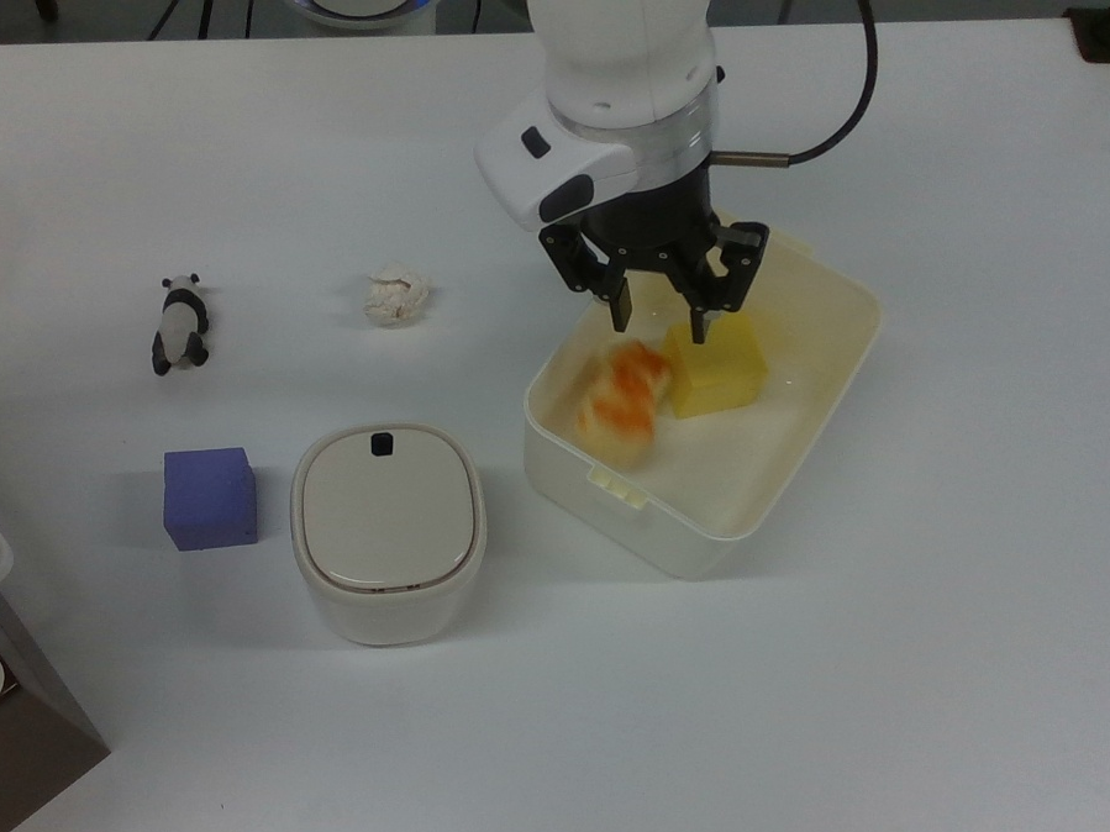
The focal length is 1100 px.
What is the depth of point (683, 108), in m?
0.547
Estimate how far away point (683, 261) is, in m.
0.673
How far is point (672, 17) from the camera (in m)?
0.501
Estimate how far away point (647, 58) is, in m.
0.517
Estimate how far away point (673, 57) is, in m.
0.525
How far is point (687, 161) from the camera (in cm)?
57.8
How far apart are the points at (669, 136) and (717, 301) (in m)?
0.170
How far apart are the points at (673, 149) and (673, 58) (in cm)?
5.4
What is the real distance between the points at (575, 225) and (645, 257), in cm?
4.8
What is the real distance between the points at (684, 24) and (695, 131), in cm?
6.9
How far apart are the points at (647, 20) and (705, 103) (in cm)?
7.6
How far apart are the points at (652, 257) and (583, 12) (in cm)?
21.0
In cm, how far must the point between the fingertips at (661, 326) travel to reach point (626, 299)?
3.1
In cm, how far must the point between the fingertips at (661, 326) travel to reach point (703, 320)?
3.9
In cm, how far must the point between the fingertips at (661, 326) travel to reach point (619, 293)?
4.4
